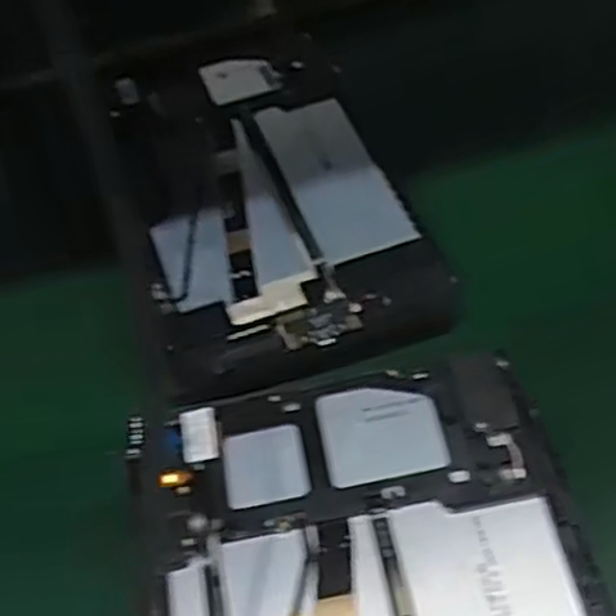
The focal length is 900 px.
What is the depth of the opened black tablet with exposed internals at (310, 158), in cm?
49.5
